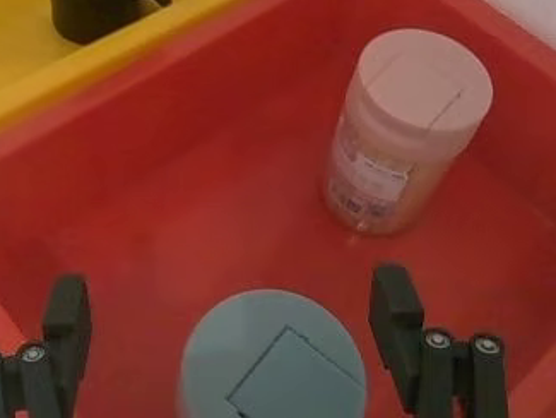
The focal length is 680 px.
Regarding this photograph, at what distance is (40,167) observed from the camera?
233mm

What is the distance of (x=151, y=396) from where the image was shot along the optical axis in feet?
0.835

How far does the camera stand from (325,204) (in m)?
0.304

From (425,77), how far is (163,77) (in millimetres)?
96

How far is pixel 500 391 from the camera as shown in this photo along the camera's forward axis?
5.85 inches

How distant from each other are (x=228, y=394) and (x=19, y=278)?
130 mm

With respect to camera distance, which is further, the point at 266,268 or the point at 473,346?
the point at 266,268

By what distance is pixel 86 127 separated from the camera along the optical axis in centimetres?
23.7

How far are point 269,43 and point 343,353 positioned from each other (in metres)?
0.153

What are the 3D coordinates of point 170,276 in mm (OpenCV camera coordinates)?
(-45, 27, 278)

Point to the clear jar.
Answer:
(404, 127)

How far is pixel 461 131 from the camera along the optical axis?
23.8 cm

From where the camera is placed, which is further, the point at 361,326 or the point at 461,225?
the point at 461,225

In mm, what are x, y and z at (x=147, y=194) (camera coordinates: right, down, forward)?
(-57, -7, 293)

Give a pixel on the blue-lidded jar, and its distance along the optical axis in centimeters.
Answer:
[272, 372], 17.9 centimeters

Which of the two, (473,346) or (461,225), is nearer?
(473,346)

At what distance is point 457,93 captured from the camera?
0.798 feet

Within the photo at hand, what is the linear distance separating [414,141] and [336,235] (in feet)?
0.236

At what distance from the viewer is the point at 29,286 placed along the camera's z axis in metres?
0.265
